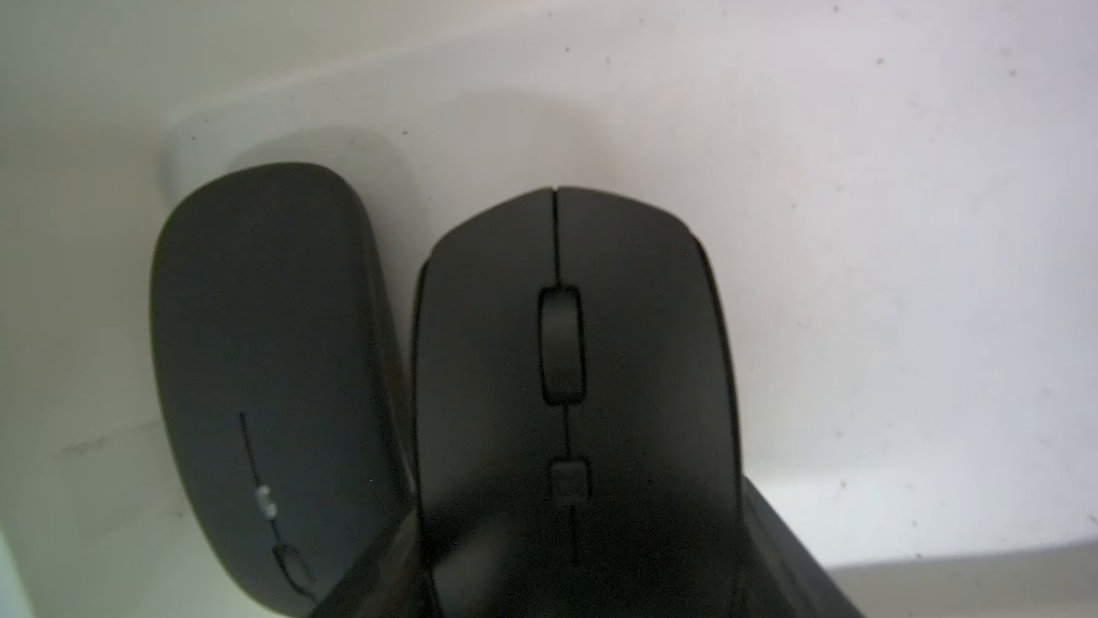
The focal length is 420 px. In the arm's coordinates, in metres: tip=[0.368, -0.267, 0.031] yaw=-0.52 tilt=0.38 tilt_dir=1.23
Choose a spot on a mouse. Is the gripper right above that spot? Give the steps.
Mouse: pixel (576, 391)
Going straight down, the gripper lands at: (593, 494)
Gap right in the image ≈ -0.001 m
Gap up in the image ≈ 0.033 m
Image right, in the arm's axes = (cos(yaw), sin(yaw)) = (cos(-0.52), sin(-0.52)) = (0.868, -0.497)
Image up, in the arm's axes = (-sin(yaw), cos(yaw)) = (0.497, 0.868)
Move = gap right × image right + gap up × image up = -0.001 × (0.868, -0.497) + 0.033 × (0.497, 0.868) = (0.016, 0.029) m
Goal = tip + move = (0.368, -0.267) + (0.016, 0.029) = (0.384, -0.238) m
Distance to move = √(0.016² + 0.029²) = 0.033 m
Lined up (within 0.02 m)? 0.033 ≥ 0.02, so no
